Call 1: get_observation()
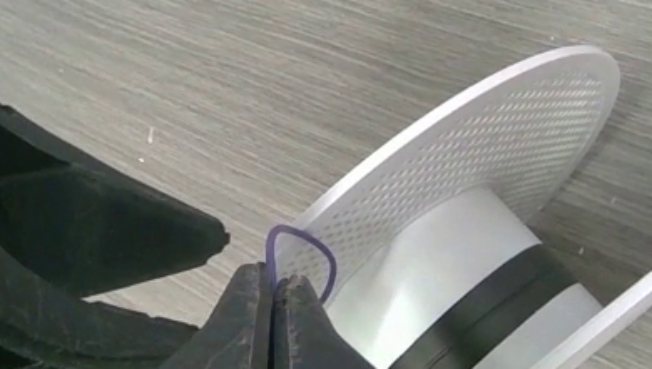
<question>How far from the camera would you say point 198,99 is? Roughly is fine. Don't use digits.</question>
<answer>forty-five centimetres</answer>
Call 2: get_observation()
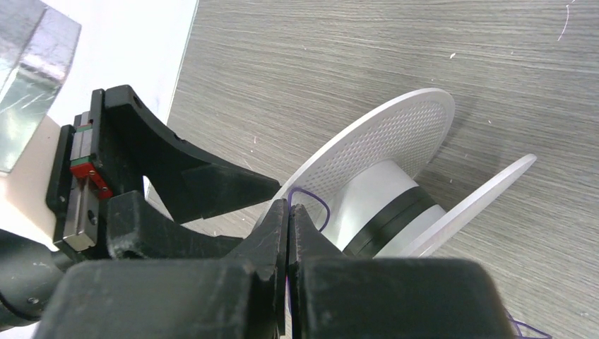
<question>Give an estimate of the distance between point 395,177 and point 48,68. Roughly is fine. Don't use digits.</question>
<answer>eighteen centimetres</answer>
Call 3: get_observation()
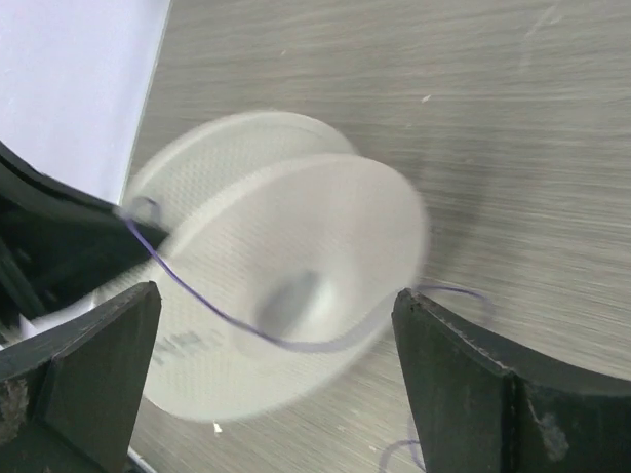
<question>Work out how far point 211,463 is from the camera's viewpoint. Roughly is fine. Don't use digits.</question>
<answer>fifty centimetres</answer>
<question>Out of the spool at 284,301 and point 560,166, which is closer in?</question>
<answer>the spool at 284,301</answer>
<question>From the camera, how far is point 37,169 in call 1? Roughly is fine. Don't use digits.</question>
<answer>eighteen centimetres</answer>
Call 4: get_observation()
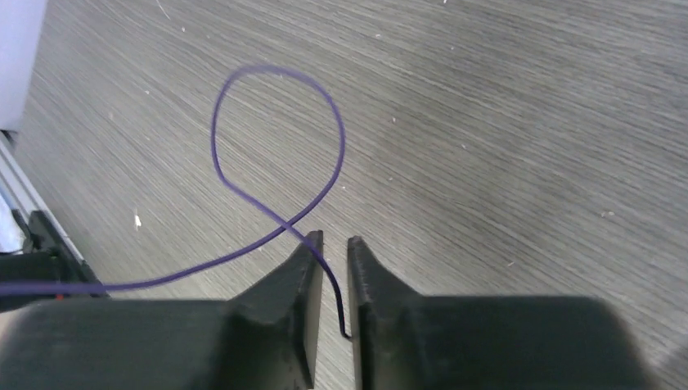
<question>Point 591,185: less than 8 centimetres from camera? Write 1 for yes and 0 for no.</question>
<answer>0</answer>
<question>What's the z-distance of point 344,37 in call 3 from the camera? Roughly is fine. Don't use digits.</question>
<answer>forty-eight centimetres</answer>
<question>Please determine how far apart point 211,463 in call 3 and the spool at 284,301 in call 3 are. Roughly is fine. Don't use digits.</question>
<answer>thirty-four centimetres</answer>
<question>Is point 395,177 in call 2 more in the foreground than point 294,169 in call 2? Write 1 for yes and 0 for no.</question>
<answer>1</answer>
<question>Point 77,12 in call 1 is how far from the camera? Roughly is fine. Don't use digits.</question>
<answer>fifty-one centimetres</answer>
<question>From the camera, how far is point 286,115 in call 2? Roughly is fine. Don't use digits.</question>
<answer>forty-two centimetres</answer>
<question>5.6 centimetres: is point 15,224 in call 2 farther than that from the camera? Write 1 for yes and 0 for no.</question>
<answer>1</answer>
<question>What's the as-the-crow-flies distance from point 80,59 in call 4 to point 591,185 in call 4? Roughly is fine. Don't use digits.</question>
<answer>fifty-two centimetres</answer>
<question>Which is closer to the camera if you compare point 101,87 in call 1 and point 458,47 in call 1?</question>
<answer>point 458,47 in call 1</answer>
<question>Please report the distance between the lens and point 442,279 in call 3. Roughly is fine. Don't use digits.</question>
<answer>thirty-eight centimetres</answer>
